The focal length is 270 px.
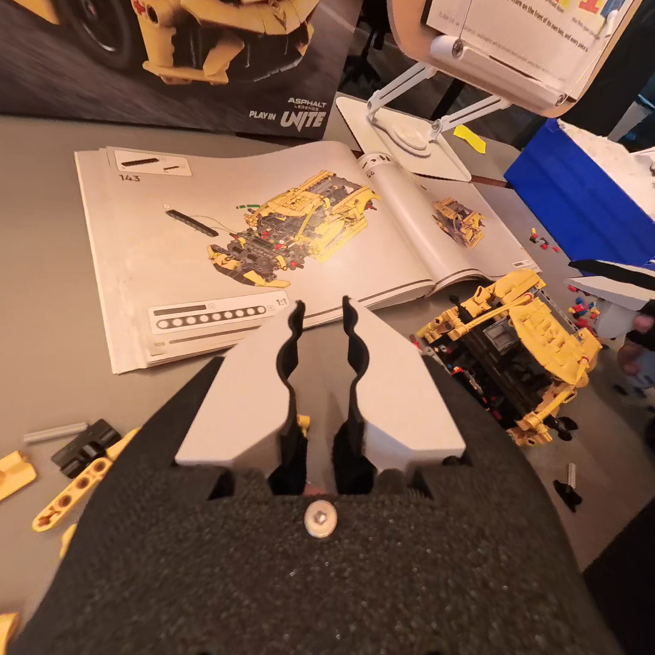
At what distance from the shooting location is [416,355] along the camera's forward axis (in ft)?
0.31

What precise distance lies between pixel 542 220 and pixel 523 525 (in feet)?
2.02

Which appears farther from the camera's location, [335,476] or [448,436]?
[335,476]

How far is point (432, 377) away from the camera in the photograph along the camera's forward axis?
86 millimetres

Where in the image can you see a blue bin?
(581,191)

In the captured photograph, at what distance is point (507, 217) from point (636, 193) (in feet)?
0.63

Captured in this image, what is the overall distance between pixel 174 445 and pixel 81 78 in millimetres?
301

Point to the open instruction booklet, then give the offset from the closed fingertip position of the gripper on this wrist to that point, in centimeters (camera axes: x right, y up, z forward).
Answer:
(227, 244), offset (-8.2, 5.3, 7.1)

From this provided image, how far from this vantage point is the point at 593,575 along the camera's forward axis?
20.4 centimetres

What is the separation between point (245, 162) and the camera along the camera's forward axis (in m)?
0.28

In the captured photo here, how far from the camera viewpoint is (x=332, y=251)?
0.25m

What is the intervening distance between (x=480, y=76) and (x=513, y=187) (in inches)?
12.01

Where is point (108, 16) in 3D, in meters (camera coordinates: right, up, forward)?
(-0.152, 0.216, 0.191)

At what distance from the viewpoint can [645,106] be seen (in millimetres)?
3564

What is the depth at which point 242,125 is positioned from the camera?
11.48 inches

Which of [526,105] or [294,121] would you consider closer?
[294,121]

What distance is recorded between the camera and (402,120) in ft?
1.57

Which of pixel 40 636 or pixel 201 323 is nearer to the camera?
pixel 40 636

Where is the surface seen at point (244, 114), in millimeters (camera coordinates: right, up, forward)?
(-85, 220, 284)
